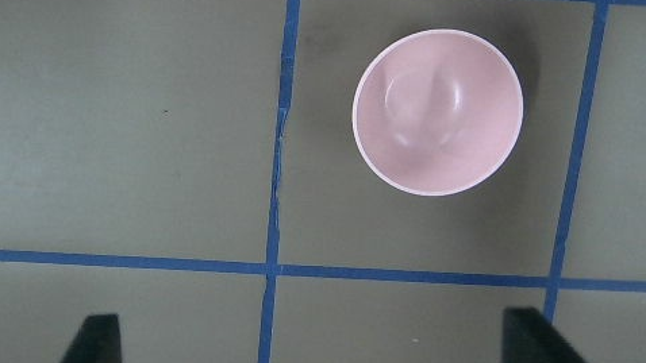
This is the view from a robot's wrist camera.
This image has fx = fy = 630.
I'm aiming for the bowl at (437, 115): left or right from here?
right
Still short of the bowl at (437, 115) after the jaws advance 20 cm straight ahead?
yep
